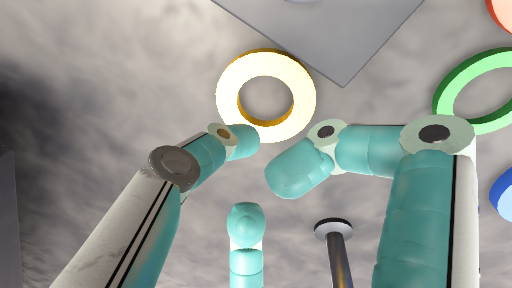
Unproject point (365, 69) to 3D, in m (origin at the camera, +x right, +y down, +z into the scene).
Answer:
(0.078, -0.053, 0.173)

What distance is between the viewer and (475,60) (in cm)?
15.8

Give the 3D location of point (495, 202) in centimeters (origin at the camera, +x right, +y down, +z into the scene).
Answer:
(22.2, 5.4, 22.7)

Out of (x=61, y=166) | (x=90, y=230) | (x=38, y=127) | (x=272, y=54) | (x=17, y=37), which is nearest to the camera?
(x=272, y=54)

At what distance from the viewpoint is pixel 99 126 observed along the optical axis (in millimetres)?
228

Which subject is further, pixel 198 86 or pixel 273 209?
pixel 273 209

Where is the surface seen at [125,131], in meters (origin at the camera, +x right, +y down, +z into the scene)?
(-0.123, -0.012, 0.229)

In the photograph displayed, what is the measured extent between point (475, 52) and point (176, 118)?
0.734 feet

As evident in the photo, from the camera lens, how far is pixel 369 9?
12.7cm

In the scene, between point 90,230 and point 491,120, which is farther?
point 90,230

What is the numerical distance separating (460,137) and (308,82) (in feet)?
0.39

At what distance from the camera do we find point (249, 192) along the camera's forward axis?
0.27m

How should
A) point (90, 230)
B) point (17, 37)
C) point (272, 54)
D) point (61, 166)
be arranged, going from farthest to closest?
1. point (90, 230)
2. point (61, 166)
3. point (17, 37)
4. point (272, 54)

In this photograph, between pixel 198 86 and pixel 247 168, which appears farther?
pixel 247 168

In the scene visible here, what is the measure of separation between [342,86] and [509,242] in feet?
0.98

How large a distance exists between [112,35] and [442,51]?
22.8 centimetres

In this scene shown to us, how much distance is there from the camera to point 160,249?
0.199 ft

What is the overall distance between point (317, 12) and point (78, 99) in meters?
0.21

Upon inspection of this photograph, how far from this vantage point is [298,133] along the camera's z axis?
212mm

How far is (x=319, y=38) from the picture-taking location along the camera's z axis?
0.14 meters

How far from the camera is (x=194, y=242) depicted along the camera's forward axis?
0.34 m

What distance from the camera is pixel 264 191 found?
26.1 cm

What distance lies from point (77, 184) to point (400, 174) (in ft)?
1.09
